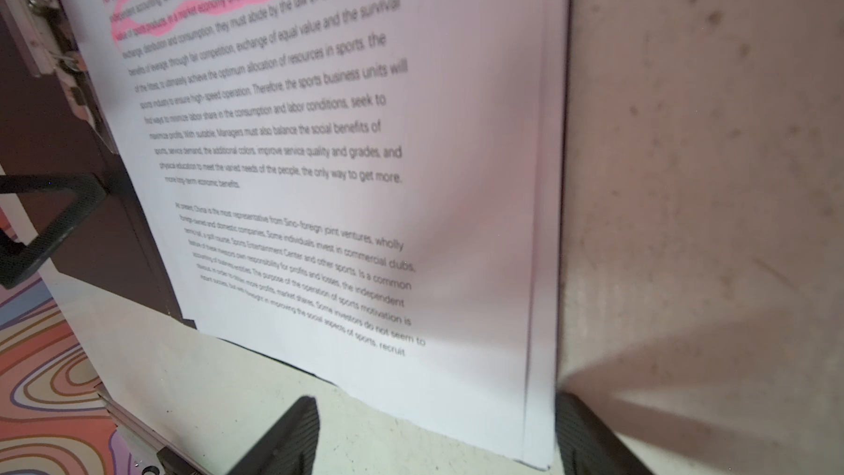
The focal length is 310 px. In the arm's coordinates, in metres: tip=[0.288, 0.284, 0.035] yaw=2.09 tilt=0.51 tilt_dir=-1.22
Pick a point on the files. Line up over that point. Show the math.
Files: pixel (341, 148)
Going straight down, the gripper lands at: (460, 361)
Offset right in the picture ≈ -0.041 m
Offset up in the picture ≈ 0.069 m
Picture right, in the arm's axes = (cos(yaw), sin(yaw)) = (cos(2.09), sin(2.09)) = (-0.496, 0.868)
Picture up, in the arm's axes = (-sin(yaw), cos(yaw)) = (-0.868, -0.496)
Move = offset right × picture right + offset up × picture up = -0.041 × (-0.496, 0.868) + 0.069 × (-0.868, -0.496) = (-0.040, -0.070) m
Target = tip + move = (0.288, 0.284) + (-0.040, -0.070) = (0.248, 0.214) m
Length of the move = √((-0.040)² + (-0.070)²) = 0.081 m
Lined up before moving (within 0.02 m)? 0.081 ≥ 0.02, so no
